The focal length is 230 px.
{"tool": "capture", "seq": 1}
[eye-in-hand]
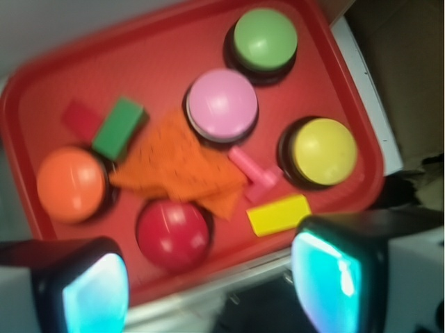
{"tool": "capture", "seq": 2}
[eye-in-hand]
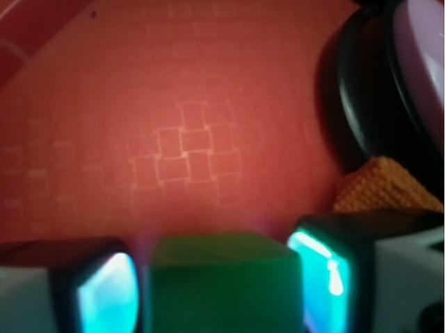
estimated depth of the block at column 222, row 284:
41 millimeters.
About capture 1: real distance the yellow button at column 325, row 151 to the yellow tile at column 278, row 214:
84 millimeters.
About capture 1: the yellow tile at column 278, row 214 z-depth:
252 millimeters.
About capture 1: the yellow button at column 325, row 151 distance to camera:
236 millimeters.
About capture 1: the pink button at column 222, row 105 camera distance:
230 millimeters.
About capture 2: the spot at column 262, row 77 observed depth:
77 millimeters.
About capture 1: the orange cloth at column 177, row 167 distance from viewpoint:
231 millimeters.
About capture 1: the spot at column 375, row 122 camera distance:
283 millimeters.
